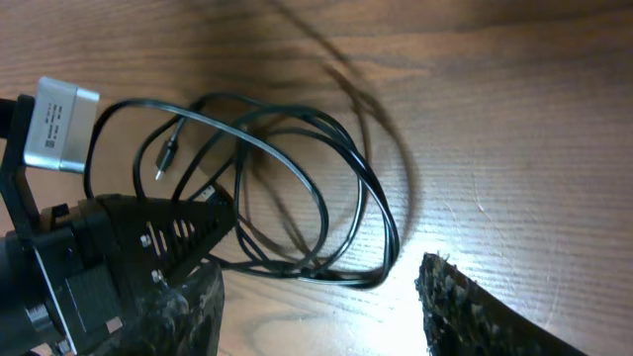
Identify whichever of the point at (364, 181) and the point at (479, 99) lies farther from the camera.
That's the point at (364, 181).
